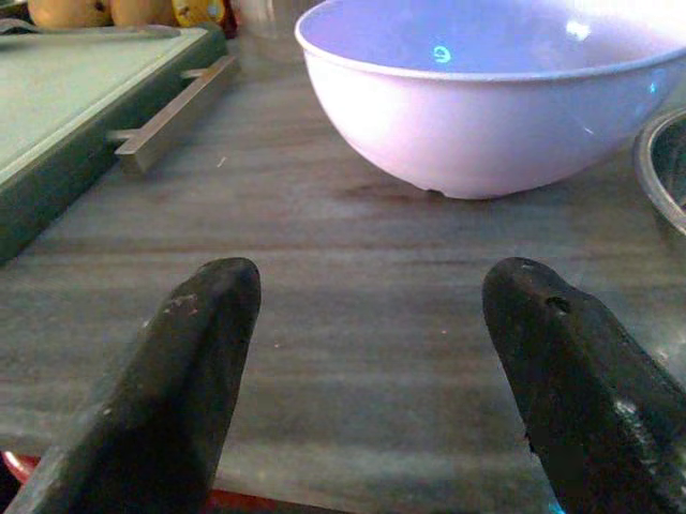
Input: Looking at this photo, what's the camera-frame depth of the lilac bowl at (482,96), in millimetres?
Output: About 117mm
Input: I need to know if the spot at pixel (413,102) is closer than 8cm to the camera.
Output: No
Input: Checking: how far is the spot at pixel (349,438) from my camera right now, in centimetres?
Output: About 11.0cm
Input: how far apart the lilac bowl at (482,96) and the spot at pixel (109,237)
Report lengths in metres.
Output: About 0.155m
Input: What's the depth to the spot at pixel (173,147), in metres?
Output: About 0.237m
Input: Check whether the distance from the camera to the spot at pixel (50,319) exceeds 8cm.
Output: Yes
